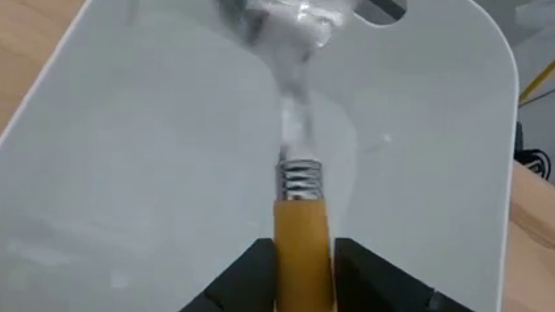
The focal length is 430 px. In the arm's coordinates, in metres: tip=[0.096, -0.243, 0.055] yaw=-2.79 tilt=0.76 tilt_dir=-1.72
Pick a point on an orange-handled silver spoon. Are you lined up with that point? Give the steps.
Orange-handled silver spoon: pixel (301, 211)
Spot straight below the gripper: (303, 254)
Offset right in the image ≈ -0.005 m
Offset up in the image ≈ 0.009 m
Image right, in the arm's axes = (cos(yaw), sin(yaw)) = (cos(-2.79), sin(-2.79)) = (-0.939, -0.344)
Image up, in the arm's axes = (-sin(yaw), cos(yaw)) = (0.344, -0.939)
Move = offset right × image right + offset up × image up = -0.005 × (-0.939, -0.344) + 0.009 × (0.344, -0.939) = (0.008, -0.007) m
New position = tip + move = (0.096, -0.243) + (0.008, -0.007) = (0.104, -0.250) m
Length of the move = √(0.008² + (-0.007)²) = 0.011 m
Lined up (within 0.02 m)? 0.011 < 0.02, so yes
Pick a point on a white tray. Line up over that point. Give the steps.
White tray: pixel (101, 232)
Spot straight below the gripper: (303, 254)
Offset right in the image ≈ -0.044 m
Offset up in the image ≈ 0.013 m
Image right, in the arm's axes = (cos(yaw), sin(yaw)) = (cos(-2.79), sin(-2.79)) = (-0.939, -0.344)
Image up, in the arm's axes = (-sin(yaw), cos(yaw)) = (0.344, -0.939)
Move = offset right × image right + offset up × image up = -0.044 × (-0.939, -0.344) + 0.013 × (0.344, -0.939) = (0.046, 0.003) m
New position = tip + move = (0.096, -0.243) + (0.046, 0.003) = (0.142, -0.240) m
Length of the move = √(0.046² + 0.003²) = 0.046 m
Lined up already (within 0.02 m)? 0.046 ≥ 0.02, so no
